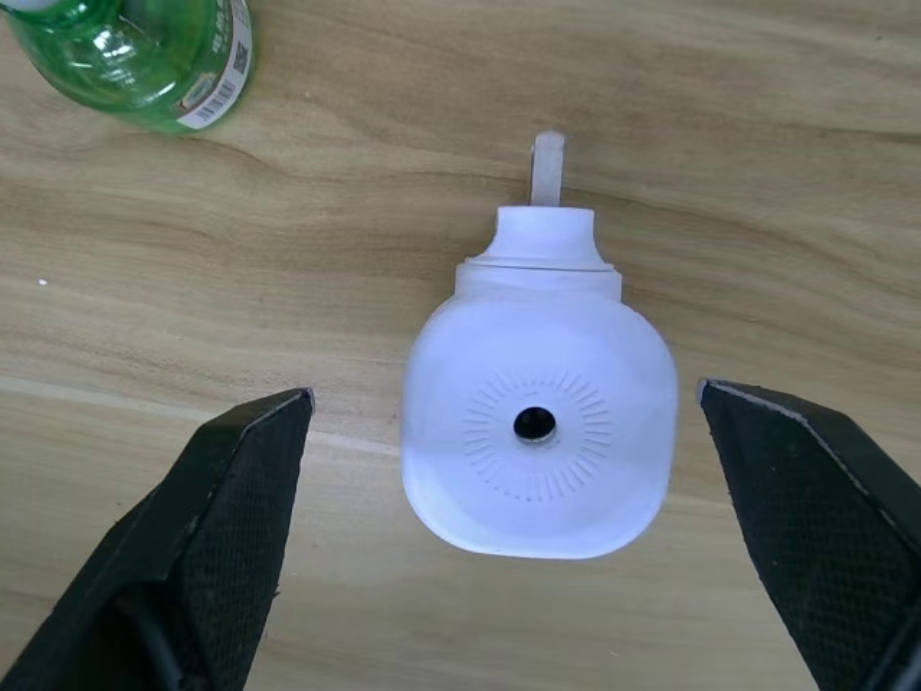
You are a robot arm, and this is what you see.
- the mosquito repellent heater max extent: 9.0 centimetres
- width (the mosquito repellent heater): 4.5 centimetres
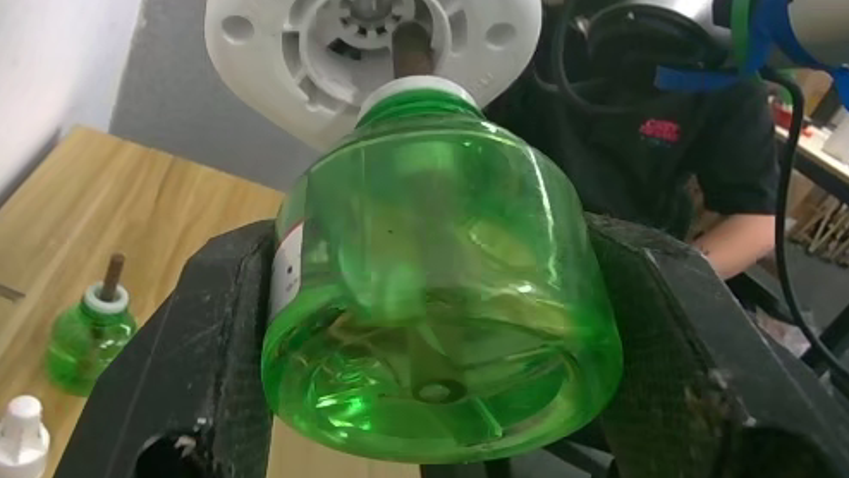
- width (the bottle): 3.8 centimetres
